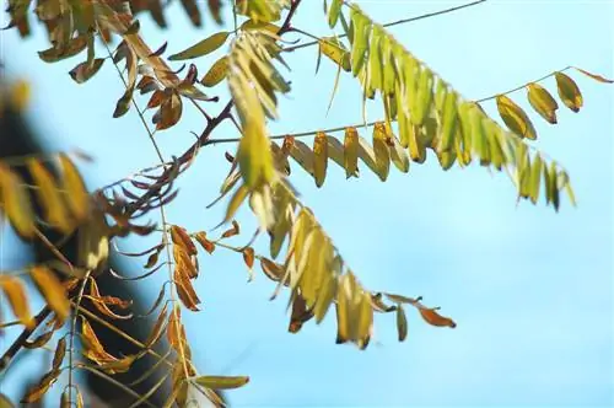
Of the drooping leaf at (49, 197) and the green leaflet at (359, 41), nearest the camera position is the drooping leaf.
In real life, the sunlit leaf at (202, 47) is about 0.038 m long.
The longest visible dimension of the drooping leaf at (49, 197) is 0.038 m.
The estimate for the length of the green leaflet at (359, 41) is 0.035 m.
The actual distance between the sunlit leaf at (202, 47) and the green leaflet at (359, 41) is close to 0.121 m.
